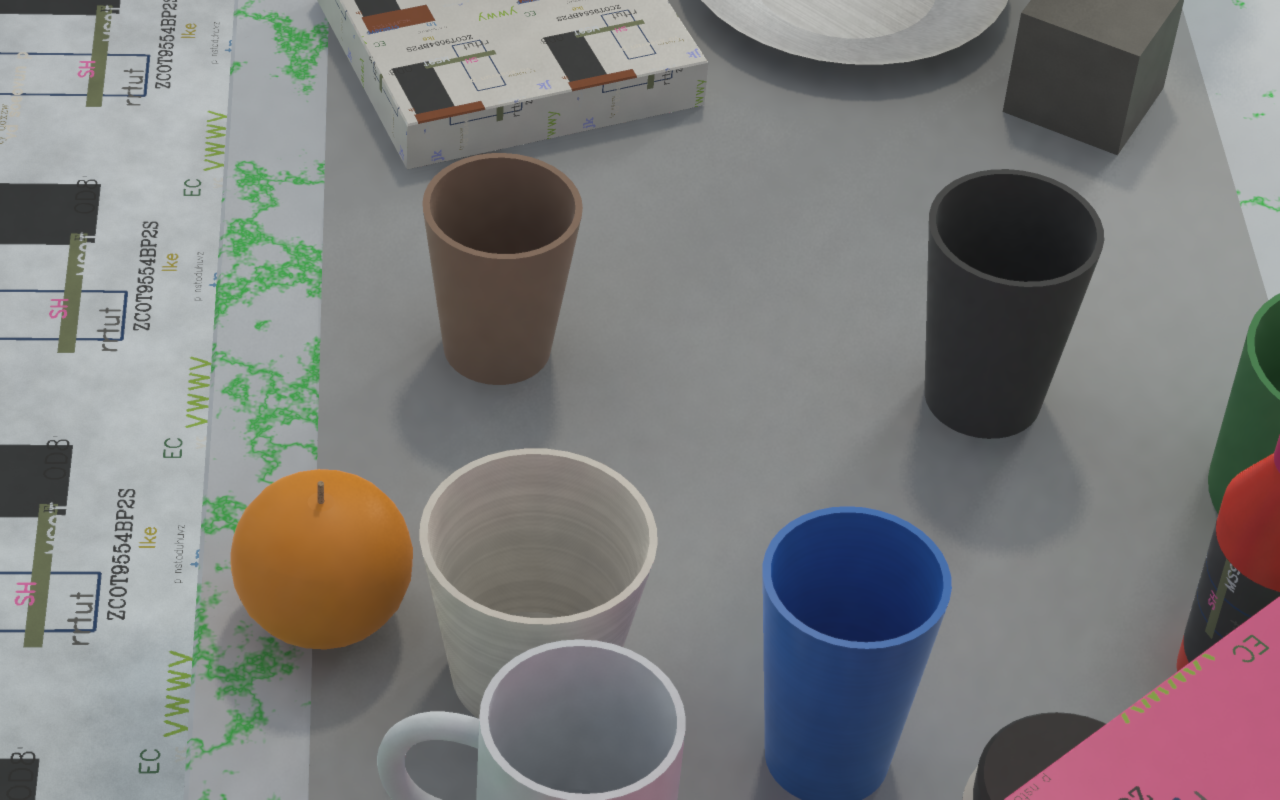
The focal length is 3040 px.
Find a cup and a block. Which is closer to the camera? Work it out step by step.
Cup: at (840, 683), depth ≈ 108.5 cm
Block: at (1091, 66), depth ≈ 140.5 cm
Depths: 108.5 < 140.5
Closer to the camera: cup
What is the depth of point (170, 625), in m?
2.04
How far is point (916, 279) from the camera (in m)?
1.36
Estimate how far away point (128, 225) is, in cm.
232.0
